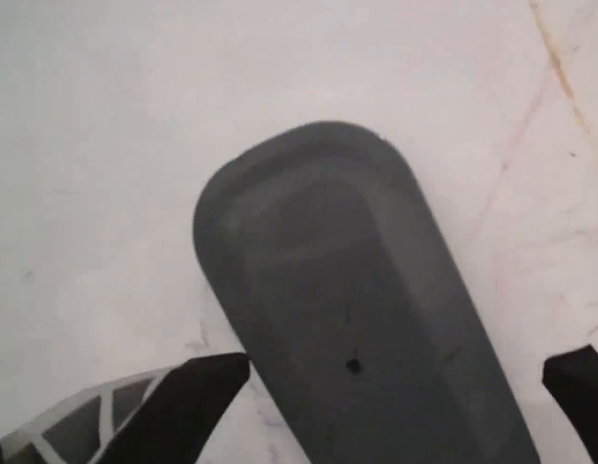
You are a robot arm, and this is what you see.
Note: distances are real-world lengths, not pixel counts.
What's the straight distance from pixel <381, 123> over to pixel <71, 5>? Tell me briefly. Estimated: 99mm.
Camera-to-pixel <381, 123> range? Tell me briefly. The camera is 121mm from pixel <381, 123>.
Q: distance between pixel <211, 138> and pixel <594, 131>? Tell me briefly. They're about 106mm apart.
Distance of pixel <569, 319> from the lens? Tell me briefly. That's 118mm.
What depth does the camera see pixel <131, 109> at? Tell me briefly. I'd estimate 138mm.
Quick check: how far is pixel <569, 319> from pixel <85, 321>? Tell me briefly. Close to 154mm.
